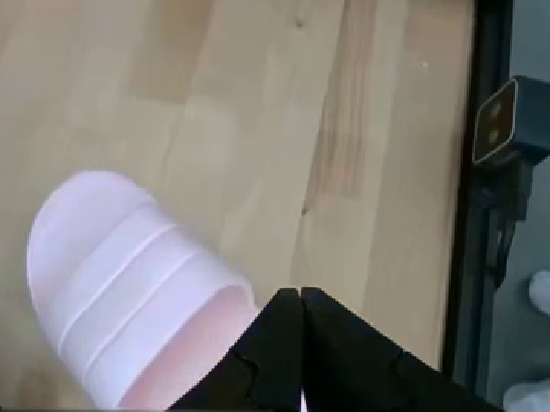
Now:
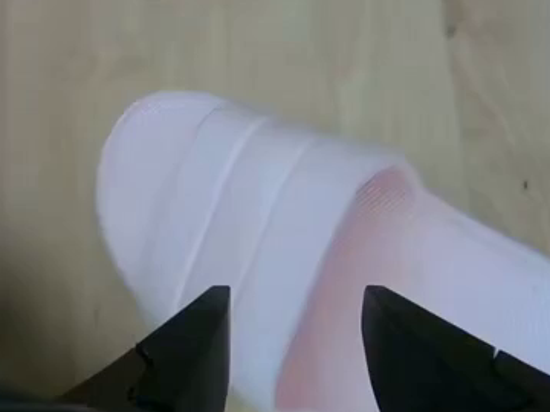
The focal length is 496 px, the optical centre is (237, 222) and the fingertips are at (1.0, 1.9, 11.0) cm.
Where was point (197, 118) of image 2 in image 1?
[131, 204]
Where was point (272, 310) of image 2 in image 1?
[139, 347]
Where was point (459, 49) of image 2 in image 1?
[305, 224]
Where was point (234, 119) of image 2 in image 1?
[156, 217]
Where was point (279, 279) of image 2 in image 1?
[148, 330]
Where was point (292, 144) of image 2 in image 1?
[187, 248]
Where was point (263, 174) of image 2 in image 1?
[163, 260]
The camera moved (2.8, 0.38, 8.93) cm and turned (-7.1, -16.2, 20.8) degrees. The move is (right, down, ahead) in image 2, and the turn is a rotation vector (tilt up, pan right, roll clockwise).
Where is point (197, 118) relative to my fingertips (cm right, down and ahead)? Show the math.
Same point in image 1: (131, 204)
Lens distortion: small
With the camera's turn undone = (131, 204) rotated by (7.1, 16.2, -20.8) degrees = (259, 157)
Disparity in x = 259 - 197 = 62 px
Pixels from centre = 259 - 237 = 22 px
Depth = (focal length * move right - pixels from centre * move ahead) / disparity = (496 * 2.8 - 22 * 8.93) / 62 = (1388.8 - 196.46) / 62 = 1192.34 / 62 = 19.2 cm
Right of the camera = (x - centre x) * depth / focal length = (197 - 237) * 19.2 / 496 = -1.5 cm
Down from the camera = (y - centre y) * depth / focal length = (118 - 222) * 19.2 / 496 = -4.0 cm
From the fingertips = (right, down, depth) - fingertips = (-1.5, -4.0, 19.2) - (1.0, 1.9, 11.0) = (-2.5, -5.9, 8.2) cm
Between the fingers? no
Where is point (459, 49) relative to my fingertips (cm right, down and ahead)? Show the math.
Same point in image 1: (305, 224)
Lens distortion: small
With the camera's turn undone = (305, 224) rotated by (7.1, 16.2, -20.8) degrees = (440, 107)
Disparity in y = 107 - 49 = 58 px
Pixels from centre = 107 - 222 = -115 px
Depth = (focal length * move down - pixels from centre * move ahead) / disparity = (496 * 0.38 - (-115) * 8.93) / 58 = (188.48 - (-1026.95)) / 58 = 1215.43 / 58 = 21.0 cm
Right of the camera = (x - centre x) * depth / focal length = (459 - 237) * 21.0 / 496 = 9.4 cm
Down from the camera = (y - centre y) * depth / focal length = (49 - 222) * 21.0 / 496 = -7.3 cm
From the fingertips = (right, down, depth) - fingertips = (9.4, -7.3, 21.0) - (1.0, 1.9, 11.0) = (8.4, -9.2, 10.0) cm
Between the fingers? no
